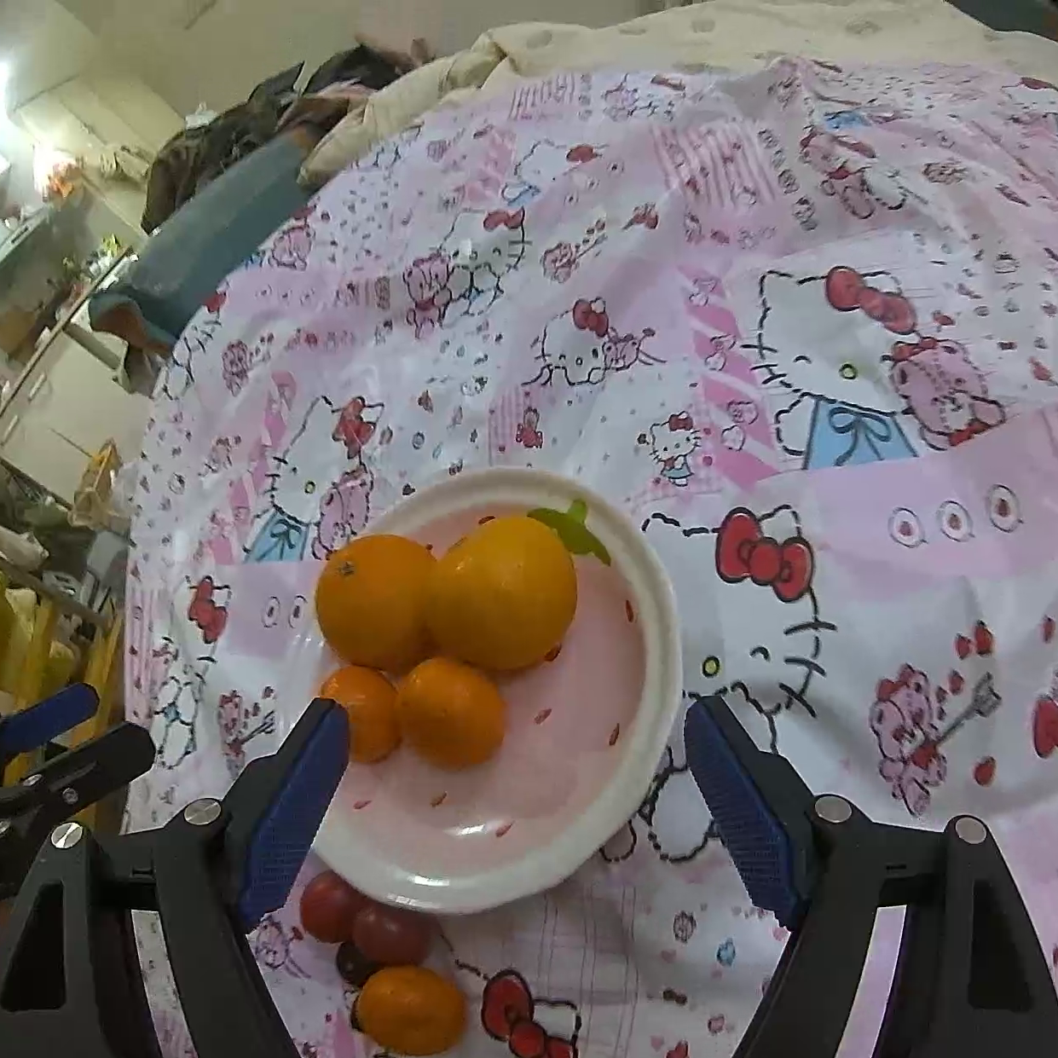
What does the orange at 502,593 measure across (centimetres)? 5.7 centimetres.
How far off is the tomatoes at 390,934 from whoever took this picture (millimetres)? 168 millimetres.
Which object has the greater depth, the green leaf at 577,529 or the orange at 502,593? The green leaf.
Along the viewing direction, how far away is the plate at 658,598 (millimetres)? 183 millimetres.
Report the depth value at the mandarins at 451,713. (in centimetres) 19.1 centimetres.
